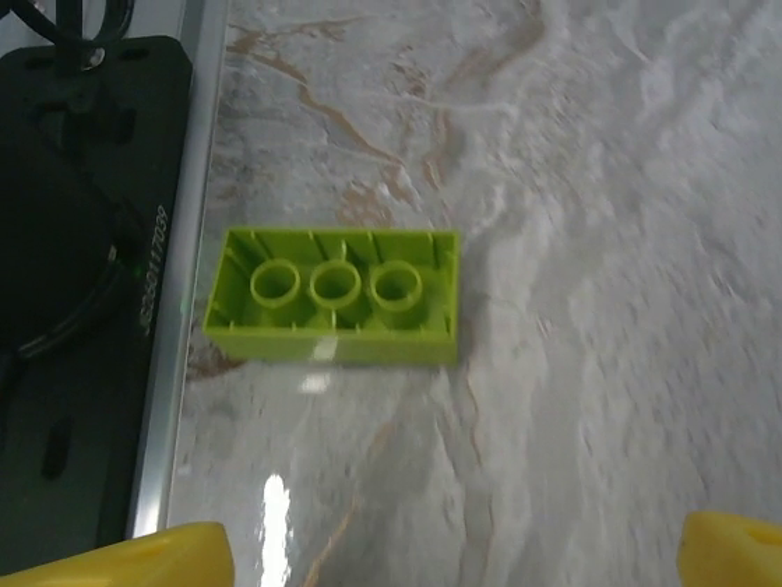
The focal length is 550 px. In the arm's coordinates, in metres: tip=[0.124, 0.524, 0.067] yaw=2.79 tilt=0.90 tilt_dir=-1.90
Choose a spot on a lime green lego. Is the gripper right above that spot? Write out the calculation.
Lime green lego: at (324, 294)
Spot straight below the gripper: (459, 561)
Offset right in the image ≈ -0.035 m
Offset up in the image ≈ 0.065 m
Image right, in the arm's axes = (cos(yaw), sin(yaw)) = (cos(2.79), sin(2.79)) = (-0.939, 0.344)
Image up, in the arm's axes = (-sin(yaw), cos(yaw)) = (-0.344, -0.939)
Move = offset right · image right + offset up · image up = -0.035 · (-0.939, 0.344) + 0.065 · (-0.344, -0.939) = (0.011, -0.073) m
Goal = tip + move = (0.124, 0.524) + (0.011, -0.073) = (0.135, 0.451) m
Distance to move = √(0.011² + (-0.073)²) = 0.074 m
Lined up (within 0.02 m)? 0.074 ≥ 0.02, so no
